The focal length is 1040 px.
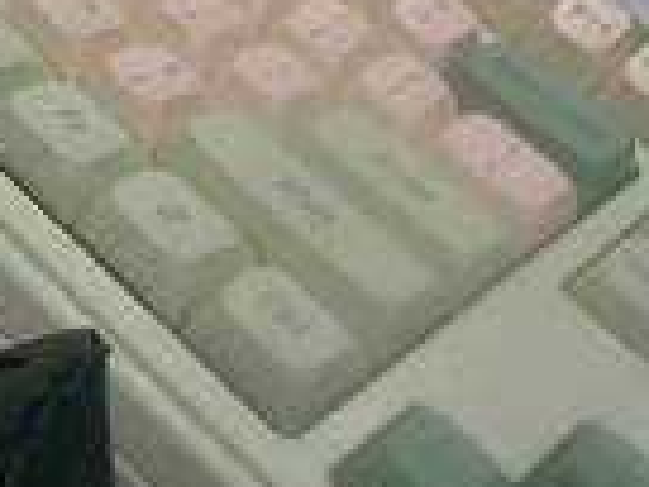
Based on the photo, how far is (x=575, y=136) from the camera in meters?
0.188

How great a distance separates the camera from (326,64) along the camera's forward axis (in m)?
0.192

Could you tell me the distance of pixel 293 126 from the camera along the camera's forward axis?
0.180 m

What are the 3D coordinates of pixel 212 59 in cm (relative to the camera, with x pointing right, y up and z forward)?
(-1.9, 3.1, 18.6)

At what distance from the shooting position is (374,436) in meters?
0.140

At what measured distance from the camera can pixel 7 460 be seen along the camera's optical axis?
75 millimetres

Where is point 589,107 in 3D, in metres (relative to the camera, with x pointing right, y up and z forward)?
(0.049, 0.025, 0.194)

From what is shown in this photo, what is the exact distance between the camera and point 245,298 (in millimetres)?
146

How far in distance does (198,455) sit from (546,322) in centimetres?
6.2

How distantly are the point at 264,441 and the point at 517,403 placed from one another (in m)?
0.040

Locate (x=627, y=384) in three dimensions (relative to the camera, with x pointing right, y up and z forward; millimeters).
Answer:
(48, -22, 160)

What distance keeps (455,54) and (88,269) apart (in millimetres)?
85

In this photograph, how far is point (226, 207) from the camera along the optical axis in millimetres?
163

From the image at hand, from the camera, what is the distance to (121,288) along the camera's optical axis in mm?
152

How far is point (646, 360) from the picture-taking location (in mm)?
166
